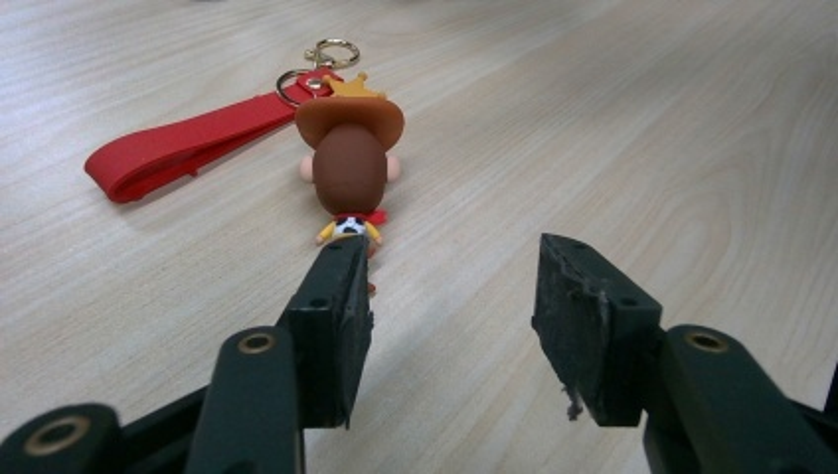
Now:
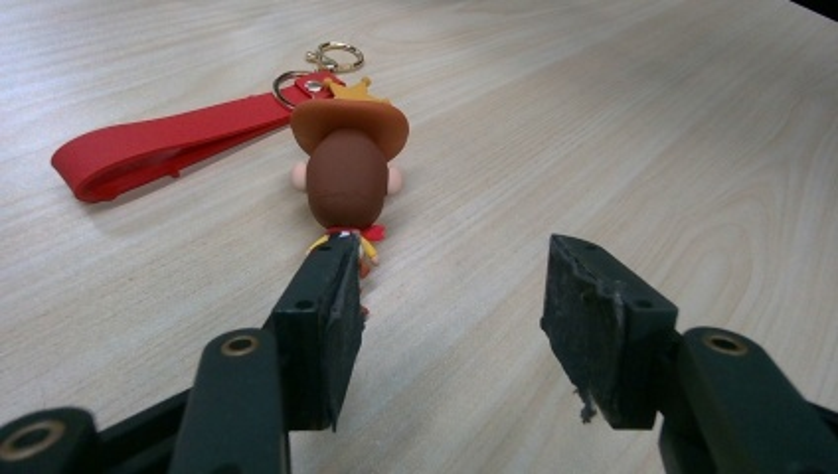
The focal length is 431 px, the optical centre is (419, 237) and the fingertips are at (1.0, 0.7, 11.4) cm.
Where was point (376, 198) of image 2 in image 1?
[377, 186]
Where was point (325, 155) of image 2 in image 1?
[328, 148]
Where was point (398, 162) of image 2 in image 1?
[395, 151]
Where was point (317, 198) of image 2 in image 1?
[323, 189]
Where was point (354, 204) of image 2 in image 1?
[358, 192]
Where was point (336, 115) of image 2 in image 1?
[337, 112]
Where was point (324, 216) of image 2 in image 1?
[331, 205]
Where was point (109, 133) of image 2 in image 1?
[134, 138]
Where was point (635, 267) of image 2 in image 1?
[619, 237]
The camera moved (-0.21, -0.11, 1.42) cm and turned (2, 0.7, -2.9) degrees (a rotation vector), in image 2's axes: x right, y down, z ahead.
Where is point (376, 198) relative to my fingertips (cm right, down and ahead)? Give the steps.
Same point in image 1: (377, 186)
Lens distortion: small
Without the rotation = (377, 186) rotated by (-2, -0.7, 2.9) degrees = (374, 199)
Parallax in x = 374 - 376 = -2 px, too small to triangulate
Depth ≈ 13.3 cm
Right of the camera = (x - centre x) · depth / focal length = (376 - 419) · 13.3 / 431 = -1.3 cm
Down from the camera = (y - centre y) · depth / focal length = (198 - 237) · 13.3 / 431 = -1.2 cm
From the fingertips = (right, down, depth) - fingertips = (-1.3, -1.2, 13.3) - (1.0, 0.7, 11.4) = (-2.3, -1.9, 1.9) cm
Between the fingers? no
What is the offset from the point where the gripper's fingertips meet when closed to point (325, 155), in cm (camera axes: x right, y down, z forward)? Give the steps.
Same point in image 1: (328, 148)
Lens distortion: small
Without the rotation = (328, 148) rotated by (-2, -0.7, 2.9) degrees = (327, 159)
Parallax in y = 159 - 155 = 4 px, too small to triangulate
Depth ≈ 13.3 cm
Right of the camera = (x - centre x) · depth / focal length = (325 - 419) · 13.3 / 431 = -2.9 cm
Down from the camera = (y - centre y) · depth / focal length = (155 - 237) · 13.3 / 431 = -2.5 cm
From the fingertips = (right, down, depth) - fingertips = (-2.9, -2.5, 13.3) - (1.0, 0.7, 11.4) = (-3.9, -3.2, 1.9) cm
Between the fingers? no
